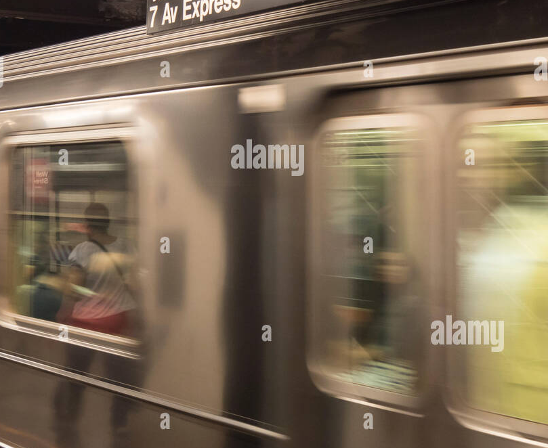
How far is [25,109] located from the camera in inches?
192

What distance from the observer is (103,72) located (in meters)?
4.31

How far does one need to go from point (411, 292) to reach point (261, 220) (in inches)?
29.4

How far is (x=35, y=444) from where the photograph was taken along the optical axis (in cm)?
477

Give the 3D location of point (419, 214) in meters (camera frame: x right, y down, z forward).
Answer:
(0.47, -0.03, 2.96)

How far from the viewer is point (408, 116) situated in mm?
2984

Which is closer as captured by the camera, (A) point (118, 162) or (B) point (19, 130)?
(A) point (118, 162)

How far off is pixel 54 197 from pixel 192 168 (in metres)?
1.24

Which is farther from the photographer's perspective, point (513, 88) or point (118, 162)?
point (118, 162)

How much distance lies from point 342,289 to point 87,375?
172 cm

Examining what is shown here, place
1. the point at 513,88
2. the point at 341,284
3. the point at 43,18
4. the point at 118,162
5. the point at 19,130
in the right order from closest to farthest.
the point at 513,88
the point at 341,284
the point at 118,162
the point at 19,130
the point at 43,18

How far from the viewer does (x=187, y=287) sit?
149 inches

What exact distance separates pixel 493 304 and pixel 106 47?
2390 mm

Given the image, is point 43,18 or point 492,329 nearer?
point 492,329

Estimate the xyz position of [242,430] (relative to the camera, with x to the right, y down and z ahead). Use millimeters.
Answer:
(-120, 796, 3524)

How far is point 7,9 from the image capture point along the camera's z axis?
309 inches

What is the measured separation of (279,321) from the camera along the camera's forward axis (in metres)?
3.40

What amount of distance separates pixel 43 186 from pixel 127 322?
3.61ft

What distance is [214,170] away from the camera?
3676mm

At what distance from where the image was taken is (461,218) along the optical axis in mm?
2844

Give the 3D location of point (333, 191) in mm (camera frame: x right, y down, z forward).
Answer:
(211, -117, 3220)

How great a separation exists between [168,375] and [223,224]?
2.40 ft

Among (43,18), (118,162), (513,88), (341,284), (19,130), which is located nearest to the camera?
(513,88)
